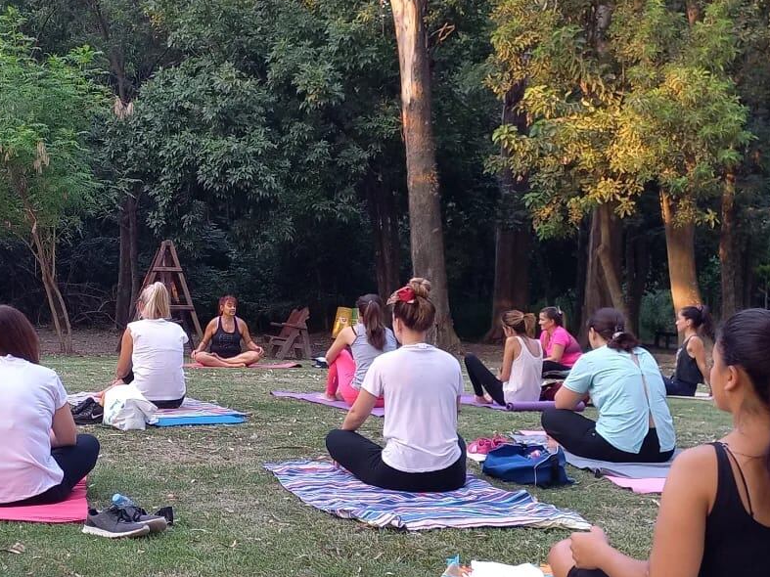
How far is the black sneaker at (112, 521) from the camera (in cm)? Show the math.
Edge pixels: (86, 518), (150, 531)
Physical span across the view ≈ 30.8 cm
Span in the image = sqrt((150 - 86)^2 + (531 - 518)^2) = 65 px
Focal length ≈ 970 px
Depth = focal length * physical span / span in the image = 970 * 30.8 / 65 = 459.6 cm
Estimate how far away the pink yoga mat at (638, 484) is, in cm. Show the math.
Edge pixels: (603, 476), (665, 479)
Physical span across the view ≈ 38.1 cm
Span in the image = sqrt((665 - 603)^2 + (479 - 476)^2) = 62 px
Depth = focal length * physical span / span in the image = 970 * 38.1 / 62 = 596.1 cm
